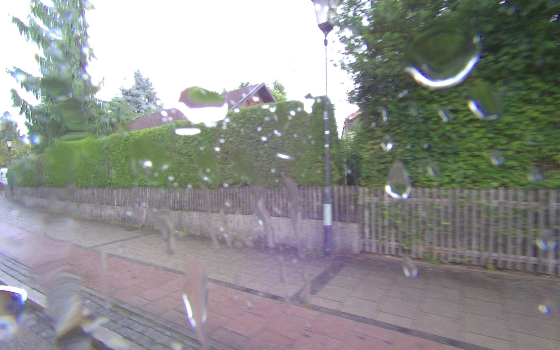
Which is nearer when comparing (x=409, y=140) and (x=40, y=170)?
(x=409, y=140)

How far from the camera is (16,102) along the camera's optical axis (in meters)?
15.4

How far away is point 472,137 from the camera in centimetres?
379

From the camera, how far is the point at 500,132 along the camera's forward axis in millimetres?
3638

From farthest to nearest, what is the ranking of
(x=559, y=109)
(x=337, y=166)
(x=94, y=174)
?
(x=94, y=174) > (x=337, y=166) > (x=559, y=109)

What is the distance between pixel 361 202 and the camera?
4.52 m

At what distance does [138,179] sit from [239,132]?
12.8 feet

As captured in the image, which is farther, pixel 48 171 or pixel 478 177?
pixel 48 171

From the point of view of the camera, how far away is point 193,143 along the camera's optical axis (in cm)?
665

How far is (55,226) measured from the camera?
832 cm

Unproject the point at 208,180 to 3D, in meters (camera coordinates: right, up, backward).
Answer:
(-1.61, 0.01, -6.40)

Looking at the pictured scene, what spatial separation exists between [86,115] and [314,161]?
50.3ft

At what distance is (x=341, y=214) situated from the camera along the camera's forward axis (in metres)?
4.76

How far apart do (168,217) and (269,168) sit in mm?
3386

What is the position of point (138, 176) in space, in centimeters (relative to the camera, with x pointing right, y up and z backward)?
(-394, 11, -796)

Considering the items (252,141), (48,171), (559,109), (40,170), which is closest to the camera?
(559,109)

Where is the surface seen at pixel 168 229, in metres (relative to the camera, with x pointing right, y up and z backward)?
(-2.83, -1.18, -7.23)

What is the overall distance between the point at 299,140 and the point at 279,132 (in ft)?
1.49

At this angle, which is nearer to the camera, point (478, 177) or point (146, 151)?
point (478, 177)

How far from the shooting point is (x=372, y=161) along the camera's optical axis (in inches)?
173

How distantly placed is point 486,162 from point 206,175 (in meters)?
5.12

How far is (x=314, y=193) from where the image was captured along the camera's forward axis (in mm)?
5004

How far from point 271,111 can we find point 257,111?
14.0 inches
